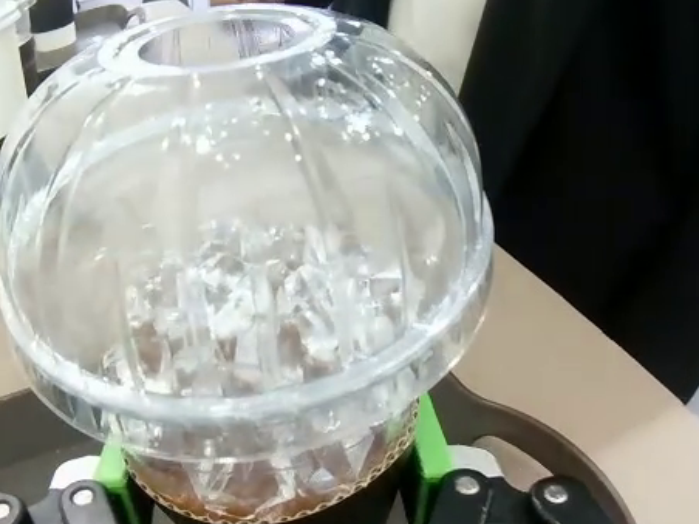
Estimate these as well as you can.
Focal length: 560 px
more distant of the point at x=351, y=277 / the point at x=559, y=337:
the point at x=559, y=337
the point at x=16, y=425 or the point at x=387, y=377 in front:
the point at x=387, y=377
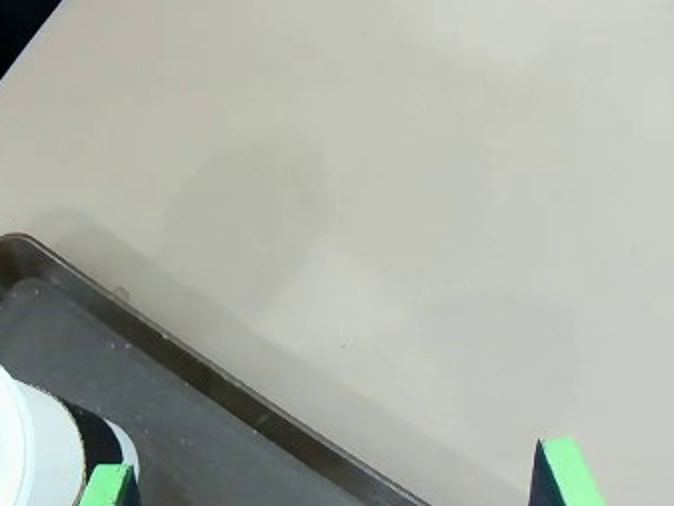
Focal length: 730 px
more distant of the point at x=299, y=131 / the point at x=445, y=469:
the point at x=299, y=131
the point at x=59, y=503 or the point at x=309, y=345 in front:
the point at x=59, y=503
